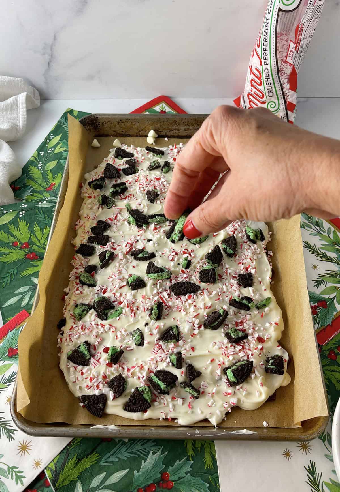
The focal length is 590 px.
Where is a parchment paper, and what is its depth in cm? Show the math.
Pixel: (53, 277)
Edges: (41, 292), (317, 354)
Apparent size = √((317 - 41)² + (354 - 292)²) = 283 px
True size ≈ 25.3 cm
Distance = focal length × true size / apparent size = 590 × 25.3 / 283 = 52.7 cm
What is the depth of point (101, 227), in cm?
59.8
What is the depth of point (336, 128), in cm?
69.8
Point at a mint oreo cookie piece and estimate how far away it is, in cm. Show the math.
Pixel: (184, 288)
Edges: (170, 289), (200, 287)
Apparent size = √((200 - 170)² + (289 - 287)²) = 30 px
True size ≈ 2.8 cm
Distance = focal length × true size / apparent size = 590 × 2.8 / 30 = 55.1 cm
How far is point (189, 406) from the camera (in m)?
0.497
